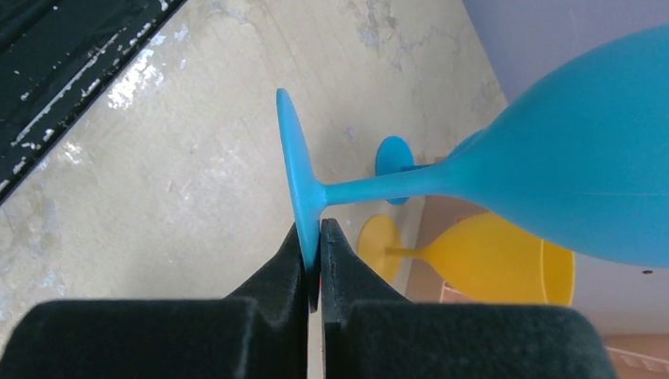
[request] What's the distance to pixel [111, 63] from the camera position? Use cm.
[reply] 22.8
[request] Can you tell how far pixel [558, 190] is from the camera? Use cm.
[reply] 12.3
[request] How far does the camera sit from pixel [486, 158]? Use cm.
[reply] 13.2
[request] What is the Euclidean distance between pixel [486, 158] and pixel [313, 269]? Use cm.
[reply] 6.9
